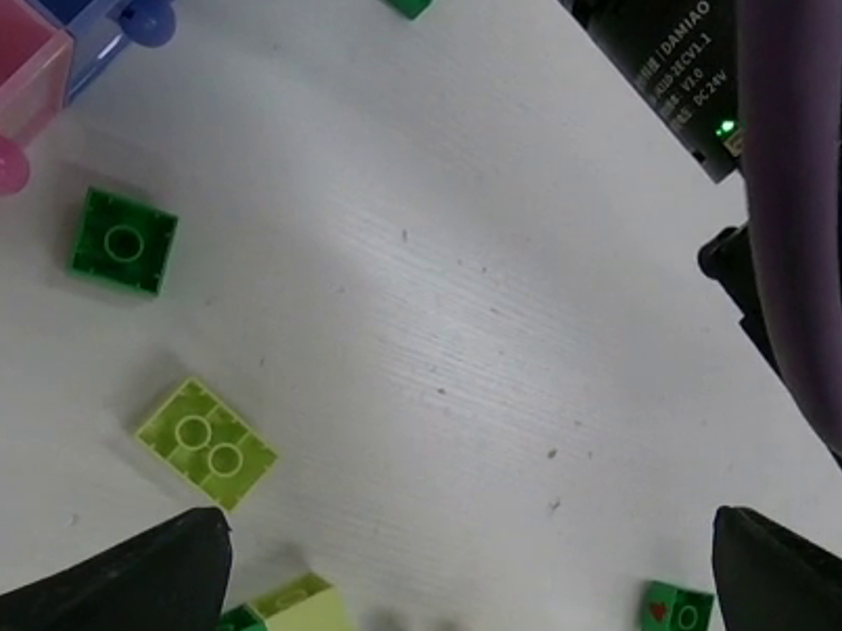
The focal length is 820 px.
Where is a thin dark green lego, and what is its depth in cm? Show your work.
Pixel: (126, 237)
Edge pixels: (112, 284), (135, 201)
Size in pixels = √((135 - 112)² + (284 - 201)²) = 86 px
Physical size ≈ 3.2 cm
Distance = focal length × physical size / size in pixels = 820 × 3.2 / 86 = 30.5 cm
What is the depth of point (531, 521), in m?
0.415
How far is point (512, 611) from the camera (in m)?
0.412
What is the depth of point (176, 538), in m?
0.129
